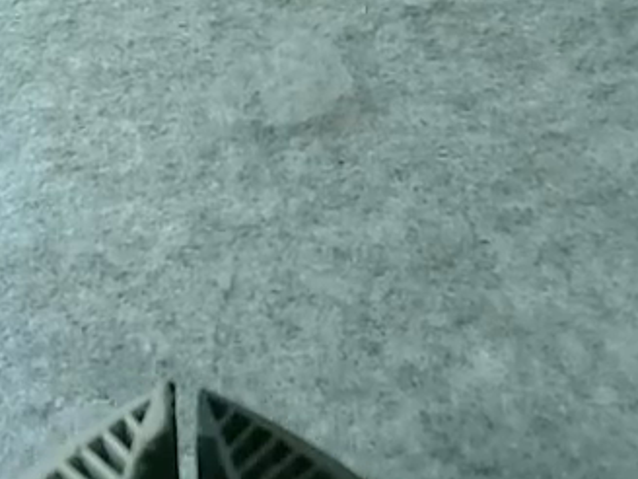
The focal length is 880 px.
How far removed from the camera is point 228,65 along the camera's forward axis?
0.963ft

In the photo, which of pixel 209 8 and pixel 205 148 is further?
pixel 209 8

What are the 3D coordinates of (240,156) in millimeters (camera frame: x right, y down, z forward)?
(-24, -25, 266)

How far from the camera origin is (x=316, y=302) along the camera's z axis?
228 millimetres

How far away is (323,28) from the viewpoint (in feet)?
0.958

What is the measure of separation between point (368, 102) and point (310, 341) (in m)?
0.082

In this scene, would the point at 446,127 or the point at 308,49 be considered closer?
the point at 446,127

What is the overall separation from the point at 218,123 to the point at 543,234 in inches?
4.30

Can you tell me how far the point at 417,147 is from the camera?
251 mm

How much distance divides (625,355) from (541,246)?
3.5cm

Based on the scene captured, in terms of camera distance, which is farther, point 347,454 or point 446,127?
point 446,127

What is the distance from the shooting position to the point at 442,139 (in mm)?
250

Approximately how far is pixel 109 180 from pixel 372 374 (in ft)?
0.371

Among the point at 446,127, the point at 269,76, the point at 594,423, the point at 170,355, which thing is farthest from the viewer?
the point at 269,76

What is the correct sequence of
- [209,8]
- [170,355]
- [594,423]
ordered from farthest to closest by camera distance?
[209,8] → [170,355] → [594,423]

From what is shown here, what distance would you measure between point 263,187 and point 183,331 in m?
0.051

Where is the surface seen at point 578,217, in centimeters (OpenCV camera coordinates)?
(6.5, -0.6, 22.4)

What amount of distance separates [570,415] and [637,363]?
0.063ft

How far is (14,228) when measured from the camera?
0.271 meters

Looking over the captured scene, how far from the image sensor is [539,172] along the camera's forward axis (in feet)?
0.771

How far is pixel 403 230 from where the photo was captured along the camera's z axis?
0.234 meters

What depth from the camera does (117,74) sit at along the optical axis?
30.5 centimetres

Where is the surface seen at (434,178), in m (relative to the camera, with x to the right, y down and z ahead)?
(0.032, -0.017, 0.243)
